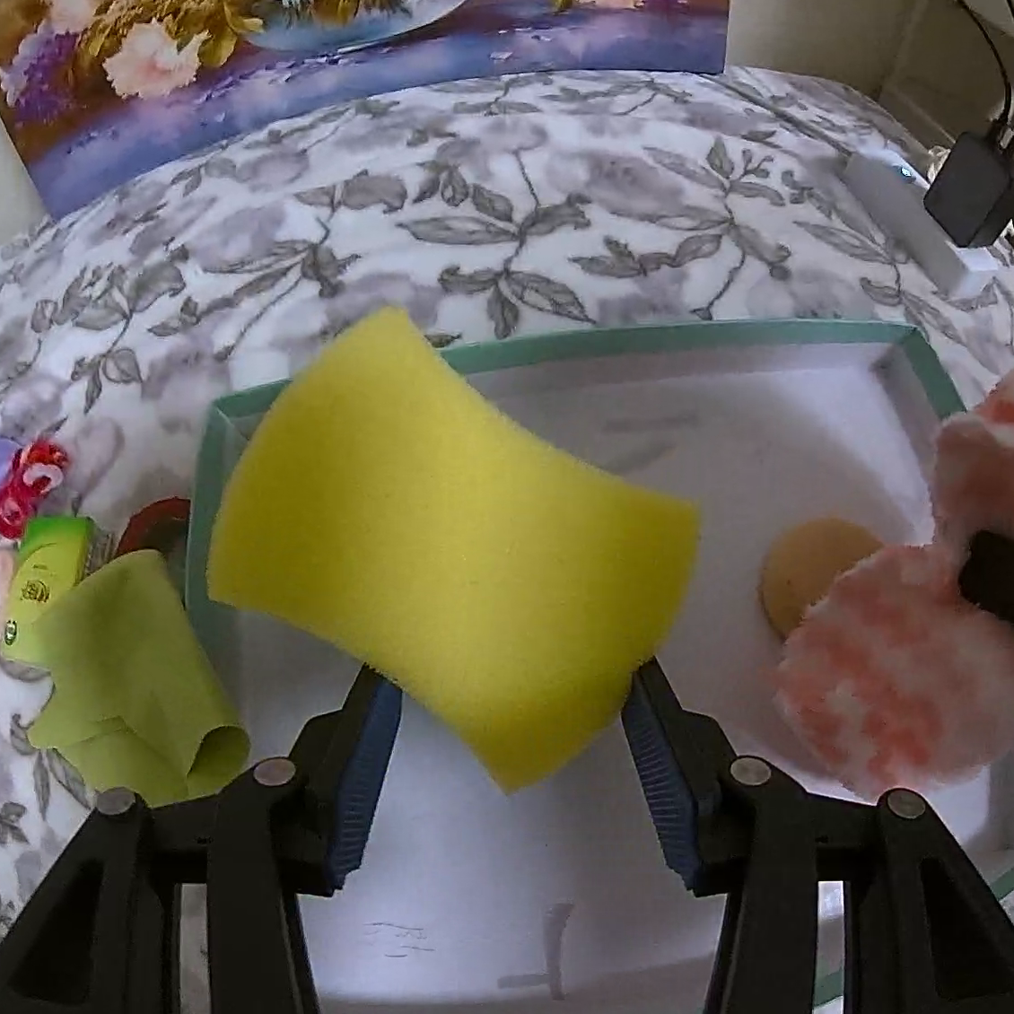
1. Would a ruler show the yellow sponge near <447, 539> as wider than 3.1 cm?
yes
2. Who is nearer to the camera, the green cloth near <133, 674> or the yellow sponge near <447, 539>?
yellow sponge
